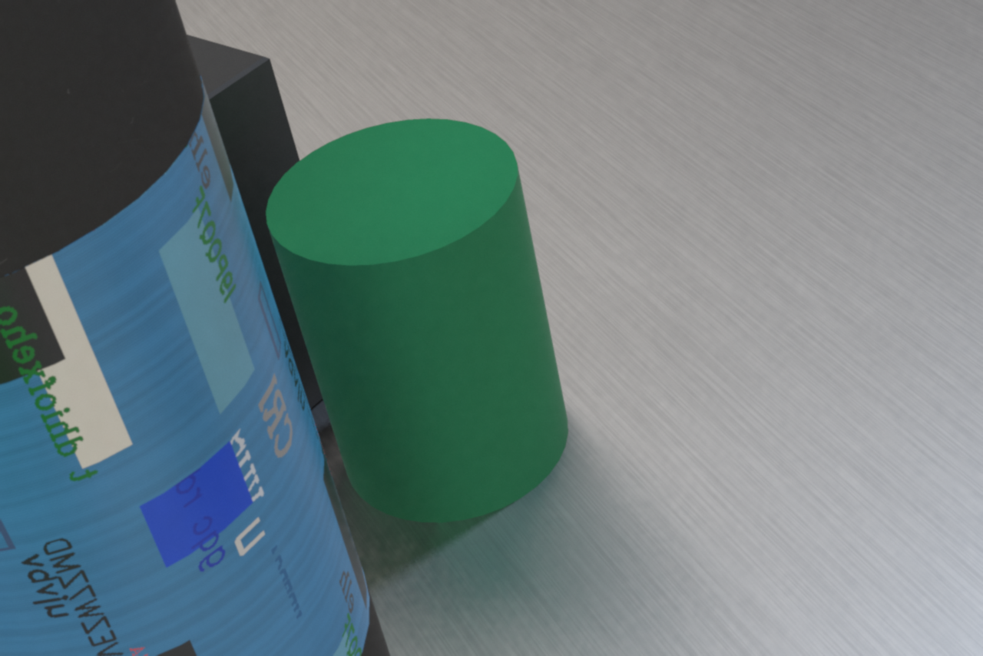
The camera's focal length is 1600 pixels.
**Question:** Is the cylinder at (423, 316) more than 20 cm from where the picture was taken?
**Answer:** Yes.

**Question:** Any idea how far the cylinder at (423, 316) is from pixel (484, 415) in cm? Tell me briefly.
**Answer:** 3 cm or so.

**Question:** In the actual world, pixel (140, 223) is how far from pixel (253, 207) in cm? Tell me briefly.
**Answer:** Estimated: 16 cm.

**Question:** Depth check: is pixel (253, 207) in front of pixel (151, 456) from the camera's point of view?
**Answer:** No.

